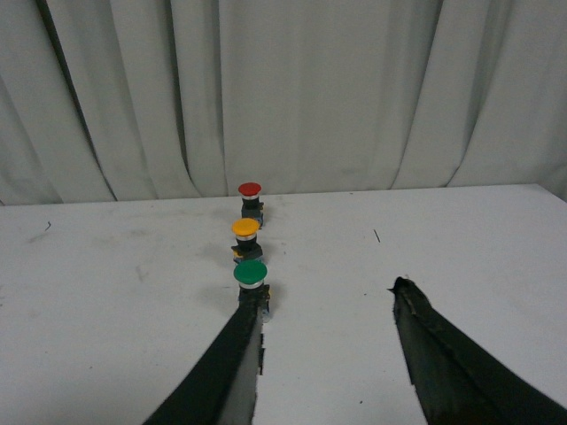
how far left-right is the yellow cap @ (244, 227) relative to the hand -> Close to 6.2cm left.
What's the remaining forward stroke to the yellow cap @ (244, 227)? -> 33.5cm more.
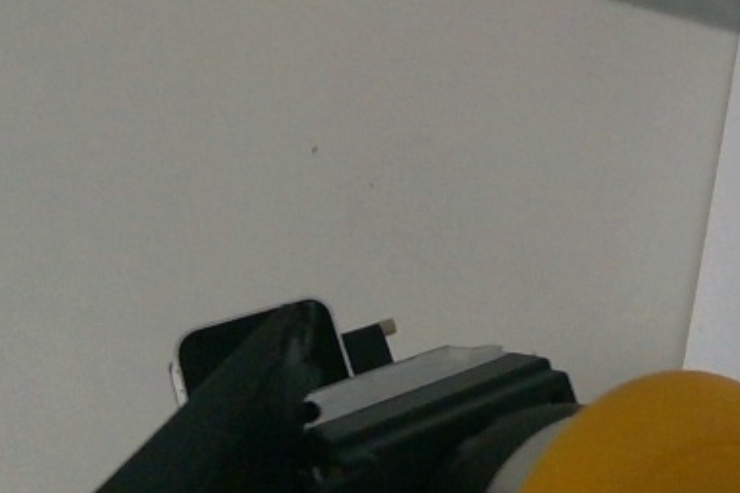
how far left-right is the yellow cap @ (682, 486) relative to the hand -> Close to 1.1cm right.
